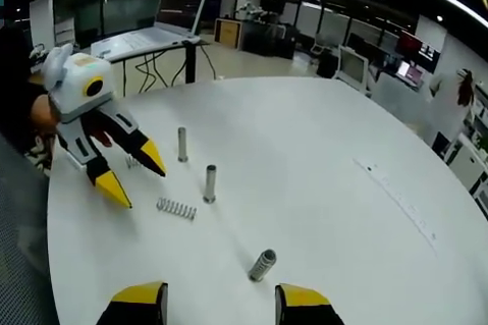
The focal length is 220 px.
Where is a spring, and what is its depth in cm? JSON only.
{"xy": [169, 206], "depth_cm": 28.3}
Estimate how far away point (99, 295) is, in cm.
19.4
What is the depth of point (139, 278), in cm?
21.4
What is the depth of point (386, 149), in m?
0.460
